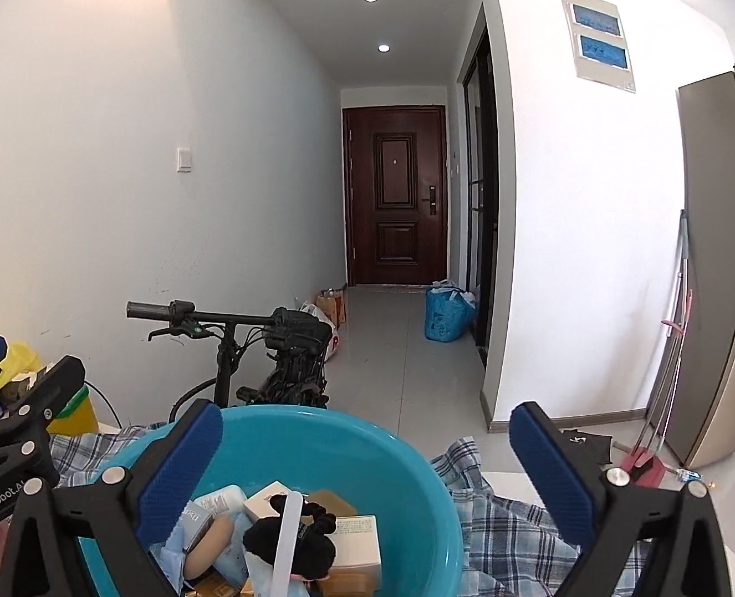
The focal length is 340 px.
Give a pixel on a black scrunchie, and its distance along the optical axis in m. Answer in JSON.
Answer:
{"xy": [310, 538], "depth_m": 0.207}

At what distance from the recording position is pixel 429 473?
10.99 inches

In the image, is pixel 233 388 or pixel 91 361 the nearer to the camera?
pixel 91 361

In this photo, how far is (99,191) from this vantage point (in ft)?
2.384

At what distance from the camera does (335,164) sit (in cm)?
350.2

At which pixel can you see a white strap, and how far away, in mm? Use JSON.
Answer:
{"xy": [285, 560], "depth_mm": 186}

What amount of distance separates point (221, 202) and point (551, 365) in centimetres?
170.6

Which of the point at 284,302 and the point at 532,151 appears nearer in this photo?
the point at 532,151

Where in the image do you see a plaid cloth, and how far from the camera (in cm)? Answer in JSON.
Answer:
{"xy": [509, 549], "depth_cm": 25.6}

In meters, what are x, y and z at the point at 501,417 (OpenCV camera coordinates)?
(0.664, 0.584, 1.517)

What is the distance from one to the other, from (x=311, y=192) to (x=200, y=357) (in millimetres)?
1853

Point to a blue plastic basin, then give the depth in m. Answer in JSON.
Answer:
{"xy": [409, 466], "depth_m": 0.292}

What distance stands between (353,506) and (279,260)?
77.95 inches

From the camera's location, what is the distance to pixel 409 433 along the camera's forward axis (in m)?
1.583

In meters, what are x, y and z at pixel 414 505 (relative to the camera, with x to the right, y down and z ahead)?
(0.042, 0.183, 0.261)

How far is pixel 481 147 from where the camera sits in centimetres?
217.5

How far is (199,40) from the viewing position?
3.323ft

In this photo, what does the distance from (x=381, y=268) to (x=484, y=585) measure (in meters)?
4.006

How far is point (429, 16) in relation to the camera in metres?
1.800

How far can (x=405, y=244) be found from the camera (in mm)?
4047

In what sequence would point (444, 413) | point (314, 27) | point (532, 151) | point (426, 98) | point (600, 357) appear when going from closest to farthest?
point (532, 151) → point (600, 357) → point (444, 413) → point (314, 27) → point (426, 98)
